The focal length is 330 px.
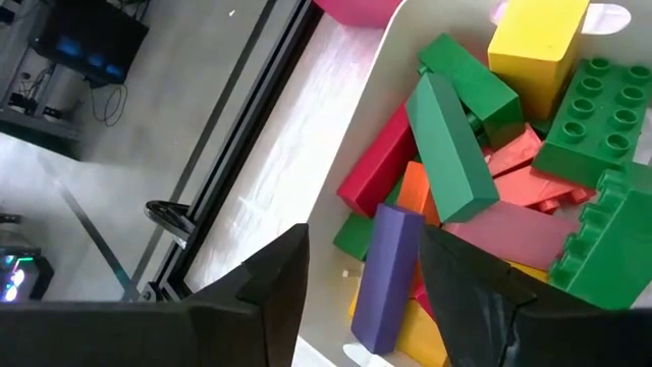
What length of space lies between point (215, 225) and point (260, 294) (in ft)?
0.940

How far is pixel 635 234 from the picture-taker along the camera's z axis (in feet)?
0.376

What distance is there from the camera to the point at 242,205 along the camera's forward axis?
0.318 m

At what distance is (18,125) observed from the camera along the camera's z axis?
7.286 feet

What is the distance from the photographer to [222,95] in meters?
1.734

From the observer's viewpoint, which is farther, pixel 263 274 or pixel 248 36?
pixel 248 36

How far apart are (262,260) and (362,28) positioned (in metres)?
0.266

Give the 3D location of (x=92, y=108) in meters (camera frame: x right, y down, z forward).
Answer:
(-1.817, -0.599, 2.505)

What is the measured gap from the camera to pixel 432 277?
9.8cm

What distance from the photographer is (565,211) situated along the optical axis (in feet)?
0.559

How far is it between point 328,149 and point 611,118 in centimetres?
18.6

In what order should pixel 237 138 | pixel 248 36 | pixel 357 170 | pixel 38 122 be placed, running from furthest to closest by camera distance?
pixel 38 122 > pixel 248 36 > pixel 237 138 > pixel 357 170

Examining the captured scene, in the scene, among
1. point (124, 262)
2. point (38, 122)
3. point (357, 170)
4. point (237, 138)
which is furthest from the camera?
point (38, 122)

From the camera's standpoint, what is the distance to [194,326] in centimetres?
3.8

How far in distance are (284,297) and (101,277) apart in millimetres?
2382

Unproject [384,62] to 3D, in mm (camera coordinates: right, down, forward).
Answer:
(31, -68, 181)

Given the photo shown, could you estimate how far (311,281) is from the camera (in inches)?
7.50

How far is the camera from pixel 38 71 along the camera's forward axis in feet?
8.004

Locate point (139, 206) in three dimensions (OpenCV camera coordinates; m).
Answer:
(-1.111, 0.116, 1.918)

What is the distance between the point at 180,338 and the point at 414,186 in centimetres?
15.8

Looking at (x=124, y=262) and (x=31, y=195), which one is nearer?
(x=124, y=262)

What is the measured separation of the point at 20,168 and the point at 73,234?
54.01 inches

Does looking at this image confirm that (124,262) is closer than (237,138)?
No
